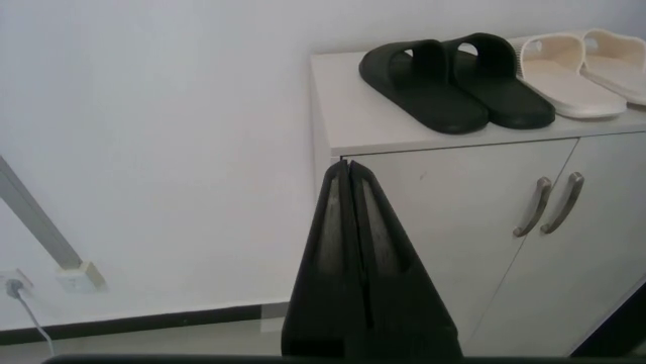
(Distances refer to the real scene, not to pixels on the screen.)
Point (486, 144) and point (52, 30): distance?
63.7 centimeters
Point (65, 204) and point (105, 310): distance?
39.3 centimeters
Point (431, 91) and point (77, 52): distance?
54.8 centimeters
